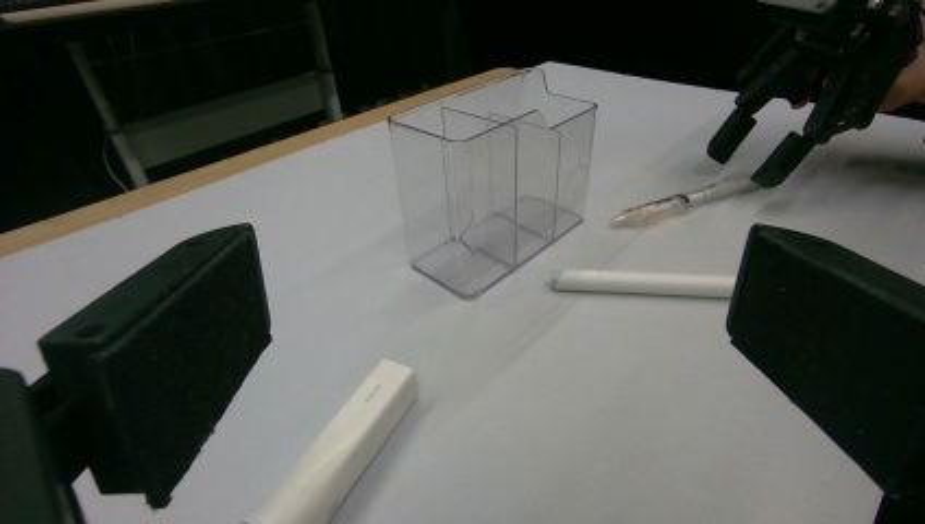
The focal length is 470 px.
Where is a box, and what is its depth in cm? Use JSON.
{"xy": [491, 145], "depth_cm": 24.1}
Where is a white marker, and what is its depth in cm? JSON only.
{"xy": [306, 498], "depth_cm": 17.2}
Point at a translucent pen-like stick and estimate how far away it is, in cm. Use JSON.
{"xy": [651, 212], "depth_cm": 34.6}
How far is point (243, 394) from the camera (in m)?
0.241
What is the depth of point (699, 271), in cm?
29.9
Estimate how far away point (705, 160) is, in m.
0.427
